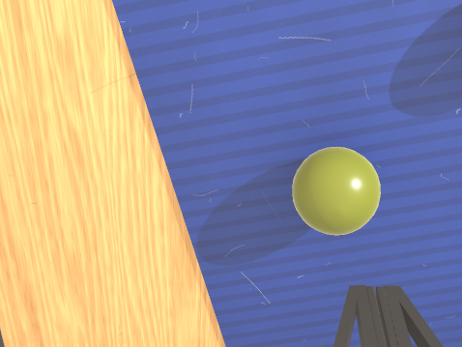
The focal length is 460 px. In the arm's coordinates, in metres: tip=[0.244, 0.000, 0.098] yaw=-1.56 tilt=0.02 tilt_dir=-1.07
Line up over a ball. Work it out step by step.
Ball: pixel (336, 190)
Spot straight below the gripper: (349, 197)
Offset right in the picture ≈ -0.005 m
Offset up in the picture ≈ 0.003 m
Picture right, in the arm's axes = (cos(yaw), sin(yaw)) = (cos(-1.56), sin(-1.56)) = (0.011, -1.000)
Picture up, in the arm's axes = (-sin(yaw), cos(yaw)) = (1.000, 0.011)
Move = offset right × picture right + offset up × picture up = -0.005 × (0.011, -1.000) + 0.003 × (1.000, 0.011) = (0.003, 0.005) m
New position = tip + move = (0.244, 0.000) + (0.003, 0.005) = (0.247, 0.005) m
Distance to move = √(0.003² + 0.005²) = 0.006 m
Lined up already (within 0.02 m)? 0.006 < 0.02, so yes
